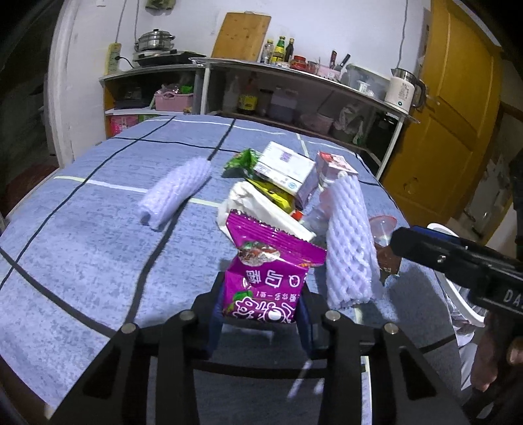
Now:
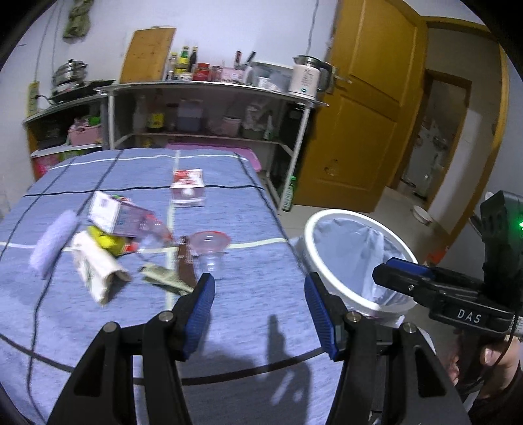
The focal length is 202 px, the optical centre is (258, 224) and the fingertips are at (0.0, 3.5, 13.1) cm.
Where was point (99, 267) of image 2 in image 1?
[294, 228]
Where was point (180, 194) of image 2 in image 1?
[336, 175]
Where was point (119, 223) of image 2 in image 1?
[305, 184]
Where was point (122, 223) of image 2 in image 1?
[306, 185]
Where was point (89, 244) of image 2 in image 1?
[263, 198]
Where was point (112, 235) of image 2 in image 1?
[291, 196]
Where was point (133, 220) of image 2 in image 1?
[310, 186]
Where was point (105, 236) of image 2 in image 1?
[278, 195]
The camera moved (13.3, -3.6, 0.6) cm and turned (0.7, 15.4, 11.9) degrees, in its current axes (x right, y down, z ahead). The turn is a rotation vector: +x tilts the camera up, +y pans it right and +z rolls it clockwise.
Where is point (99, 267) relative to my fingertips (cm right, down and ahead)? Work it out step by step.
Same point in image 1: (294, 228)
Lens distortion: too large to triangulate
Depth by eye ~ 14.0 cm
Right of the camera ~ -14.6 cm
Down from the camera ~ 3.9 cm
From the fingertips = (right, down, depth) - fingertips = (-14.6, 3.9, 14.0) - (0.0, 3.5, 13.1) = (-14.6, 0.4, 0.9) cm
Between the fingers? no
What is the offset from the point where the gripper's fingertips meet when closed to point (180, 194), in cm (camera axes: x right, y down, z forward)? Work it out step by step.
Same point in image 1: (336, 175)
Lens distortion: too large to triangulate
Depth by eye ~ 27.9 cm
Right of the camera ~ -11.5 cm
Down from the camera ~ -4.4 cm
From the fingertips = (right, down, depth) - fingertips = (-11.5, -4.4, 27.9) - (0.0, 3.5, 13.1) = (-11.5, -7.9, 14.8) cm
Between the fingers? no
